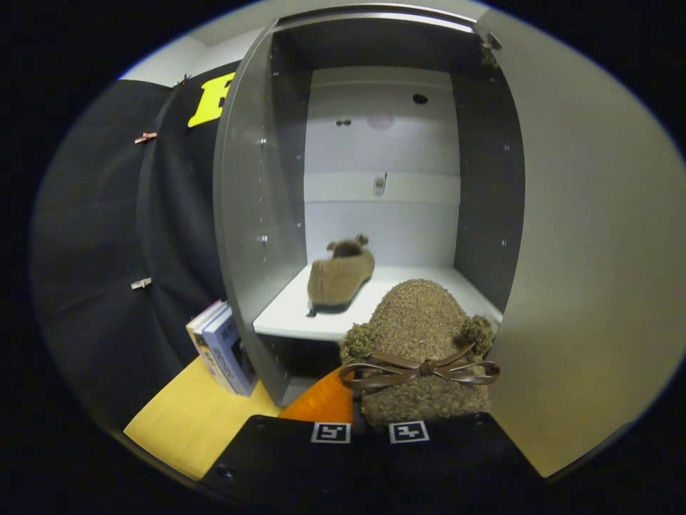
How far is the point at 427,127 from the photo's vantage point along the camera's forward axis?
1.397 ft

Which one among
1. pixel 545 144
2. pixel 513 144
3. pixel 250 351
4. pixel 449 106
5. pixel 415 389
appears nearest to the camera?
pixel 415 389

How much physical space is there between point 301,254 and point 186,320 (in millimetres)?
767

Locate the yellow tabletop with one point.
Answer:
(194, 422)

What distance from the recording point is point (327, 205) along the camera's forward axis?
1.663ft

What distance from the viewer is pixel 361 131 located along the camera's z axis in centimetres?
45.2

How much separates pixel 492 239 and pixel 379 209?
25.1 cm

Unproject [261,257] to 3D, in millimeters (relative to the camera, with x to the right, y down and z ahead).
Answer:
(-120, -1, 332)

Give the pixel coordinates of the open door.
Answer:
[594, 250]

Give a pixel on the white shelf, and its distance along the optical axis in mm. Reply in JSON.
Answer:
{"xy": [381, 285], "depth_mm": 408}

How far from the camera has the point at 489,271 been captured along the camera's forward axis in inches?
12.68

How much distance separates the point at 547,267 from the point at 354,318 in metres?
0.244

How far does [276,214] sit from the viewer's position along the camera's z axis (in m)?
0.374

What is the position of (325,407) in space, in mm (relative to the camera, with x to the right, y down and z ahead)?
(-10, 76, 85)

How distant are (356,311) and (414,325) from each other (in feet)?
0.644

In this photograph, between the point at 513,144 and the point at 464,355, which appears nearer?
the point at 464,355

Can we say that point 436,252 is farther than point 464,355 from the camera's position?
Yes

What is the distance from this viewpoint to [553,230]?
161 millimetres

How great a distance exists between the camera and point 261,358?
12.43 inches

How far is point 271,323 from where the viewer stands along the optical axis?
294 mm
